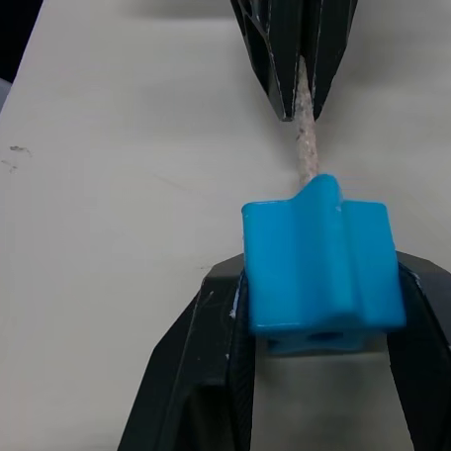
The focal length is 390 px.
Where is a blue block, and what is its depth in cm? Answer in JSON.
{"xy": [322, 266], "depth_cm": 7.2}
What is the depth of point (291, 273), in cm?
7.7
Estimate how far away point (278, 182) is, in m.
0.107
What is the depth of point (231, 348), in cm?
6.1
